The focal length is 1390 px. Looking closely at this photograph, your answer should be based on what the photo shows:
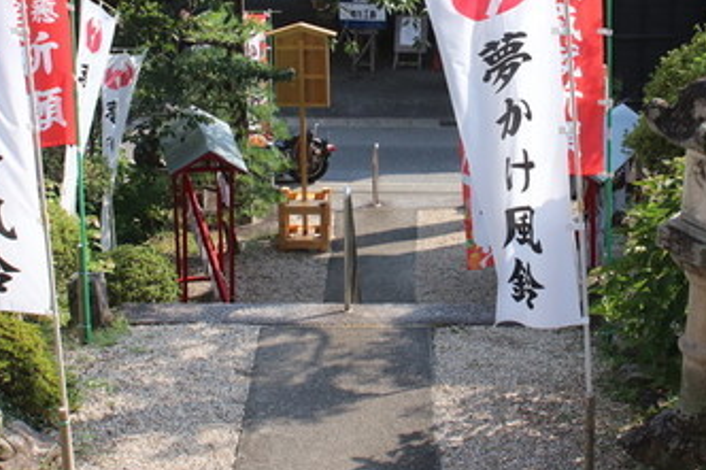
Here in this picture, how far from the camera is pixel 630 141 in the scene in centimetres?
1241

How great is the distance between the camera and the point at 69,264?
37.6ft

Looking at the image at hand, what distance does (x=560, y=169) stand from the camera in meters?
8.34

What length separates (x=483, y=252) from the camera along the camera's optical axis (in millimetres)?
8553

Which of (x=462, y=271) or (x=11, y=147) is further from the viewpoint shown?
(x=462, y=271)

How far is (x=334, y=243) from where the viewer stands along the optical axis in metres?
16.7

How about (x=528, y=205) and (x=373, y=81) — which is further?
(x=373, y=81)

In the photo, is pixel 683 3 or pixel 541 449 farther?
pixel 683 3

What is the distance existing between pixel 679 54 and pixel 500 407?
421 centimetres

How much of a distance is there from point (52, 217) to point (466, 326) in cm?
350

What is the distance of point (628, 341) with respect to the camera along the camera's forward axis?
1034cm

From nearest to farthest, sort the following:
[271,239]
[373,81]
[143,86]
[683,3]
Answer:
[143,86] < [271,239] < [683,3] < [373,81]

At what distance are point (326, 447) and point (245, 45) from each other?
25.7ft

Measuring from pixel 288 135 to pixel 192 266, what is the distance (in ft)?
11.8

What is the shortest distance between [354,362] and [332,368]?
0.21 m

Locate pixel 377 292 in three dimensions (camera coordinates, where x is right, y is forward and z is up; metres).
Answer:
(0.26, 14.73, -0.60)

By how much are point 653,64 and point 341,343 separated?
460 inches

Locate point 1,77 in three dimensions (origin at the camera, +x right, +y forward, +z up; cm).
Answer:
(-199, 784, 89)

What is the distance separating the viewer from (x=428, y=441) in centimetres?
937

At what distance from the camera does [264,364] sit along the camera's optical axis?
35.4 ft

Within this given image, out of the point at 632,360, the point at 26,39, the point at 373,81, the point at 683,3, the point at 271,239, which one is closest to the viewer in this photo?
the point at 26,39

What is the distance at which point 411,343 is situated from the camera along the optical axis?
1126 cm

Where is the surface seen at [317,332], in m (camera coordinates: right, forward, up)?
(-0.29, 11.46, -0.79)
